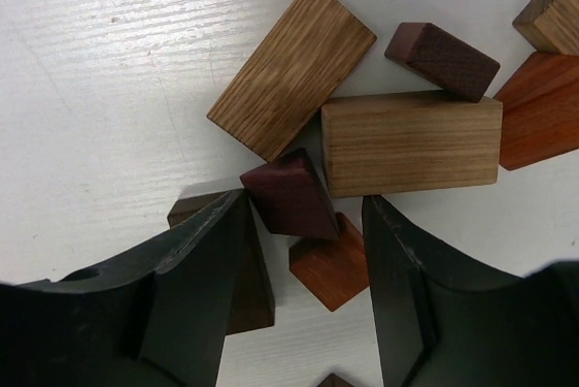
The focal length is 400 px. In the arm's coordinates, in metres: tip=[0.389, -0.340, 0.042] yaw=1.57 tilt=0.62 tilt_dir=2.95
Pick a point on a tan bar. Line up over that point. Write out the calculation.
Tan bar: at (409, 142)
Going straight down, the gripper lands at: (303, 199)
Error right in the picture ≈ 0.033 m
Error up in the picture ≈ 0.024 m
Picture right, in the arm's axes = (cos(yaw), sin(yaw)) = (cos(1.57), sin(1.57)) = (0.001, 1.000)
Picture up, in the arm's axes = (-sin(yaw), cos(yaw)) = (-1.000, 0.001)
Move = error right × picture right + error up × picture up = 0.033 × (0.001, 1.000) + 0.024 × (-1.000, 0.001) = (-0.024, 0.033) m
New position = tip + move = (0.389, -0.340) + (-0.024, 0.033) = (0.365, -0.307) m
Distance to move = √((-0.024)² + 0.033²) = 0.041 m
Lined up before the move (within 0.02 m)? 0.041 ≥ 0.02, so no
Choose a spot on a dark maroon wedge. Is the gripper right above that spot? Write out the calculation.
Dark maroon wedge: at (292, 199)
Going straight down, the gripper lands at: (303, 199)
Error right in the picture ≈ -0.005 m
Error up in the picture ≈ 0.000 m
Picture right, in the arm's axes = (cos(yaw), sin(yaw)) = (cos(1.57), sin(1.57)) = (0.001, 1.000)
Picture up, in the arm's axes = (-sin(yaw), cos(yaw)) = (-1.000, 0.001)
Move = error right × picture right + error up × picture up = -0.005 × (0.001, 1.000) + 0.000 × (-1.000, 0.001) = (0.000, -0.005) m
New position = tip + move = (0.389, -0.340) + (0.000, -0.005) = (0.389, -0.345) m
Distance to move = √(0.000² + (-0.005)²) = 0.005 m
Lined up (within 0.02 m)? 0.005 < 0.02, so yes
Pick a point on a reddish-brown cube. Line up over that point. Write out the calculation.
Reddish-brown cube: at (334, 268)
Going straight down, the gripper lands at: (303, 199)
Error right in the picture ≈ 0.012 m
Error up in the picture ≈ -0.032 m
Picture right, in the arm's axes = (cos(yaw), sin(yaw)) = (cos(1.57), sin(1.57)) = (0.001, 1.000)
Picture up, in the arm's axes = (-sin(yaw), cos(yaw)) = (-1.000, 0.001)
Move = error right × picture right + error up × picture up = 0.012 × (0.001, 1.000) + (-0.032) × (-1.000, 0.001) = (0.032, 0.012) m
New position = tip + move = (0.389, -0.340) + (0.032, 0.012) = (0.421, -0.328) m
Distance to move = √(0.032² + 0.012²) = 0.034 m
Lined up before the move (within 0.02 m)? 0.034 ≥ 0.02, so no
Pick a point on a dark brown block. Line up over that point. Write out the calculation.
Dark brown block: at (251, 285)
Going straight down, the gripper lands at: (303, 199)
Error right in the picture ≈ -0.021 m
Error up in the picture ≈ -0.038 m
Picture right, in the arm's axes = (cos(yaw), sin(yaw)) = (cos(1.57), sin(1.57)) = (0.001, 1.000)
Picture up, in the arm's axes = (-sin(yaw), cos(yaw)) = (-1.000, 0.001)
Move = error right × picture right + error up × picture up = -0.021 × (0.001, 1.000) + (-0.038) × (-1.000, 0.001) = (0.038, -0.021) m
New position = tip + move = (0.389, -0.340) + (0.038, -0.021) = (0.427, -0.361) m
Distance to move = √(0.038² + (-0.021)²) = 0.043 m
Lined up before the move (within 0.02 m)? 0.043 ≥ 0.02, so no
